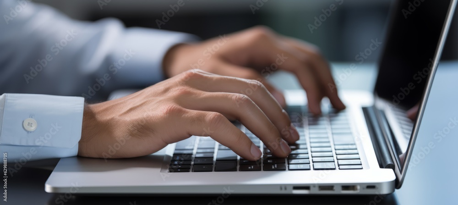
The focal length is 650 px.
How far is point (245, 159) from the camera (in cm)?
43.0
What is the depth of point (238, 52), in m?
0.634
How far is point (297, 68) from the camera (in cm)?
59.5
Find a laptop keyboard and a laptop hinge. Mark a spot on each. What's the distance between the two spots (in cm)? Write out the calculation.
Laptop keyboard: pixel (303, 156), depth ≈ 43.5 cm
Laptop hinge: pixel (378, 139), depth ≈ 47.2 cm
Offset in the image plane ≈ 5.9 cm
Depth offset = 47.2 − 43.5 = 3.7 cm
Total distance = √(offset in the image plane² + depth offset²) = √(5.9² + 3.7²) = 7.0 cm
